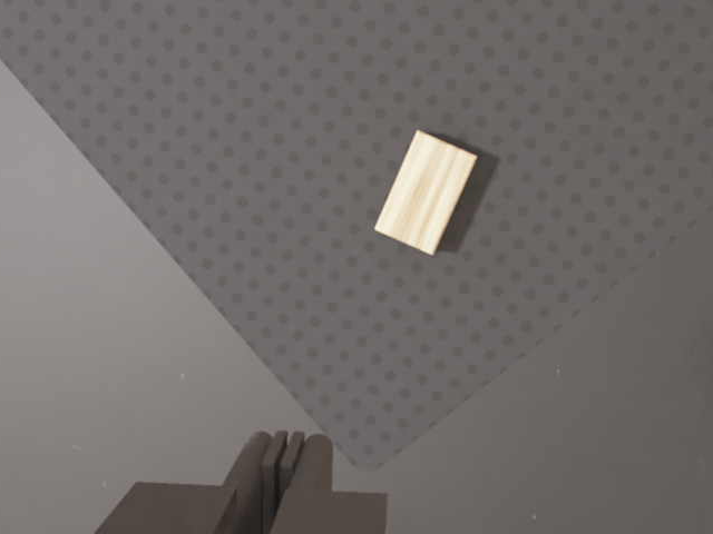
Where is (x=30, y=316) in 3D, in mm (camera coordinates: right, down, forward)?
(-188, 29, 399)

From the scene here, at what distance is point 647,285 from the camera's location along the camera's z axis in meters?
0.359

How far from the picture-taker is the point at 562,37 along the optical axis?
347mm

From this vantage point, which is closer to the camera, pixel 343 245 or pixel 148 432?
pixel 343 245

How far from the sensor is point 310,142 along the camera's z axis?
14.50 inches

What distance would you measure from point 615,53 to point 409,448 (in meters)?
0.242

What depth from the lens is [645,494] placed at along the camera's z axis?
14.75 inches

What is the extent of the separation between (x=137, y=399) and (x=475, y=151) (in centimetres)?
24.0

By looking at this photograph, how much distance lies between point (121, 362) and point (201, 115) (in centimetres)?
14.9

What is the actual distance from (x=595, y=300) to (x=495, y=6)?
0.544 feet

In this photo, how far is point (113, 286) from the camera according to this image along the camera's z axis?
0.392 m

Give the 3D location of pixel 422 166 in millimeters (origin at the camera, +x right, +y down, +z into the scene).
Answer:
(34, -51, 342)

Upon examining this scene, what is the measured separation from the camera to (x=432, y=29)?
35.3cm

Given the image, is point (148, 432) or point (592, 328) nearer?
point (592, 328)

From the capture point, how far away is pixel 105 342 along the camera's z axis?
0.397 meters

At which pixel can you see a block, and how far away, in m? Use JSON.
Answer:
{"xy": [426, 193], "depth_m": 0.344}

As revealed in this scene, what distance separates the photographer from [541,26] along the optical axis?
347 mm

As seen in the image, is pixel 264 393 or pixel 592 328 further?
pixel 264 393
